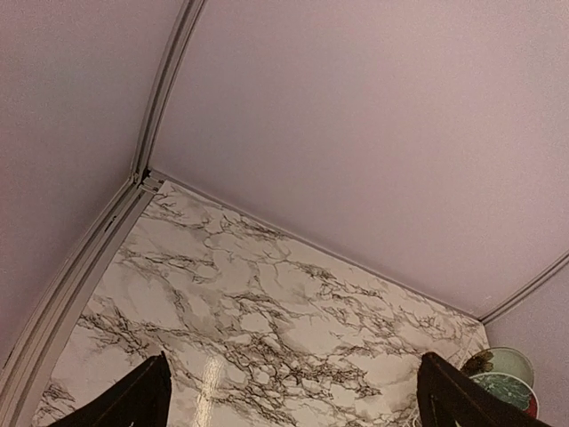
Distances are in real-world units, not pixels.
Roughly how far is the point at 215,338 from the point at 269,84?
1.441 feet

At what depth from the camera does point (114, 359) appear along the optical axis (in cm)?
33.3

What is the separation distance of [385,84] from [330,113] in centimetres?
11.5

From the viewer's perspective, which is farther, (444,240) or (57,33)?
(444,240)

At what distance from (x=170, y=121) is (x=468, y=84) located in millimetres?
586

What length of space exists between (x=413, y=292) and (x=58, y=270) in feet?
2.756

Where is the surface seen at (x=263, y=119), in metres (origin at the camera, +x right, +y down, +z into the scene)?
(-0.050, -0.188, 0.543)

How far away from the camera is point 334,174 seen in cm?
60.7

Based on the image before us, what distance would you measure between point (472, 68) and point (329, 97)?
278 mm

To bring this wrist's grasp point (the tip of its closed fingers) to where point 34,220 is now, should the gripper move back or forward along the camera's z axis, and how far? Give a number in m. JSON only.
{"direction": "forward", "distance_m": 0.173}

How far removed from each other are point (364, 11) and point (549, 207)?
677mm

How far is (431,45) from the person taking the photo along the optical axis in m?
0.419

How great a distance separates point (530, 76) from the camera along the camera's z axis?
41.0 centimetres

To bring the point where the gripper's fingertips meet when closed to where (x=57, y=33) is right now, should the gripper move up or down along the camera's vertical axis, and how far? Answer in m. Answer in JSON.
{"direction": "up", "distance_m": 0.214}

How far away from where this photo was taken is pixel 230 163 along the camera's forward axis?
1.995ft

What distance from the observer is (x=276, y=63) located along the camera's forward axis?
0.473 metres

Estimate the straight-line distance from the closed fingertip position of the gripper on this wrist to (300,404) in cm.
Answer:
41.2

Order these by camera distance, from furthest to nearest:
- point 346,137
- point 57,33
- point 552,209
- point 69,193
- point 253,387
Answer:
point 552,209 → point 346,137 → point 253,387 → point 69,193 → point 57,33

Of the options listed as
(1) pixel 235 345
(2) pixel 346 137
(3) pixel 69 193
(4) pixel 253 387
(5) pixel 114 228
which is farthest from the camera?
(2) pixel 346 137

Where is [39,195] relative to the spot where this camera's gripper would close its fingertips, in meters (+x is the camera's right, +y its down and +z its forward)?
(-0.290, -0.081, 0.169)

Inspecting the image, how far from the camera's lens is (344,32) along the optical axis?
0.427m

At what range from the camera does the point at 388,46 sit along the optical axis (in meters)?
0.433

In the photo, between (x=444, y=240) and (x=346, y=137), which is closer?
(x=346, y=137)

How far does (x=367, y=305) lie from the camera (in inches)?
26.04

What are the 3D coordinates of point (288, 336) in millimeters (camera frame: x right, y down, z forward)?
(-3, 208, 505)

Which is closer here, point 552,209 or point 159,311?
point 159,311

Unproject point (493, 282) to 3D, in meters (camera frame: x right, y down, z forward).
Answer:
(0.647, 0.200, 0.789)
